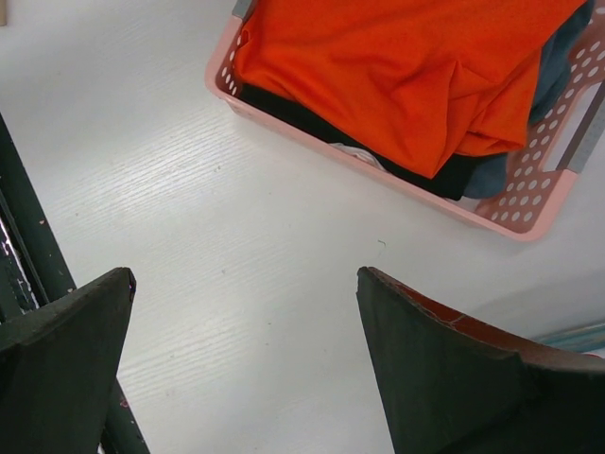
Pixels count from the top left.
If this photo were printed on thin paper and viewed from the printed side, on which side would the pink basket at (518,213) be: right or left?
Answer:
right
Moving sideways at a steady speed, the pink basket at (518,213) would exit the picture slowest by heading which way, left or right?
Answer:
left
Where would you grab the large orange garment at (412,70), its right or left side, to pull it in toward the middle of the image?
Answer:
left
